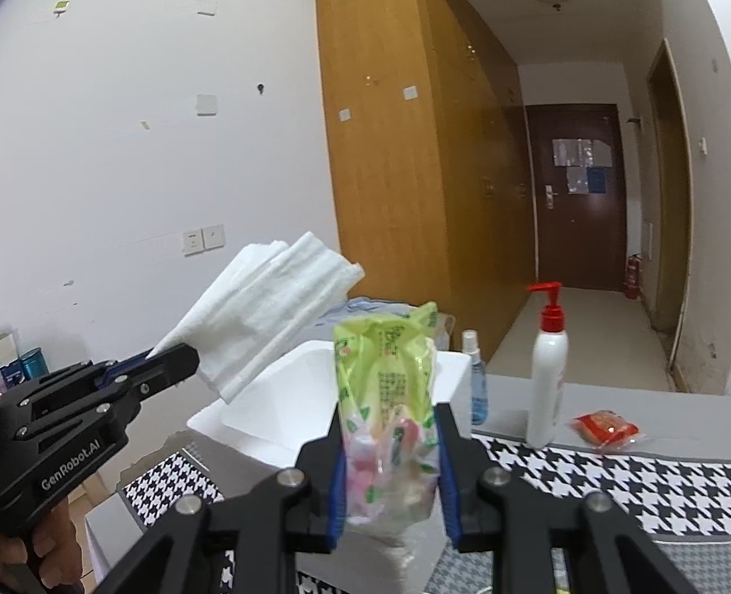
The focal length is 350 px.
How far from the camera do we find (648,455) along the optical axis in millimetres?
274

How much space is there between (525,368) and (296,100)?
6.464ft

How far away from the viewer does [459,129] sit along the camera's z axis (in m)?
1.52

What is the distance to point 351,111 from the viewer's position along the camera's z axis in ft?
4.91

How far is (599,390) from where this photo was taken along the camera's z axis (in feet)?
1.40

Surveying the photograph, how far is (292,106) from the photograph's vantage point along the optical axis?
141.2 cm

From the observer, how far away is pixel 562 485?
285 millimetres

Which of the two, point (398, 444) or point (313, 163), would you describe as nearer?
point (398, 444)

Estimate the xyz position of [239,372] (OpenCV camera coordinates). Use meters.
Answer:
(-0.072, 0.042, 0.185)

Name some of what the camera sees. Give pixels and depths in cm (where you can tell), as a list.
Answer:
- houndstooth cloth (645, 492): 22.9 cm
- red snack pack (608, 426): 31.8 cm
- green plastic packet (385, 390): 10.1 cm
- small blue spray bottle (475, 384)
- white pump bottle (546, 384): 32.8 cm

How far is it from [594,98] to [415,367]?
3998 mm

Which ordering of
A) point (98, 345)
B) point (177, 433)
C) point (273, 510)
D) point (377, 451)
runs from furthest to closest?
point (177, 433)
point (98, 345)
point (377, 451)
point (273, 510)

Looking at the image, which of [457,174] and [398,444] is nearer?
[398,444]

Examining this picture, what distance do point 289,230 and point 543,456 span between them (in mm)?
1360

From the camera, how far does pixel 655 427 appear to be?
312 mm

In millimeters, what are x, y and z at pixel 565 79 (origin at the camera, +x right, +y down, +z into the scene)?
(2043, -2392, 2686)

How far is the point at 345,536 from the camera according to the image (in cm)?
17.2

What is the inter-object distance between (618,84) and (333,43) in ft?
9.96
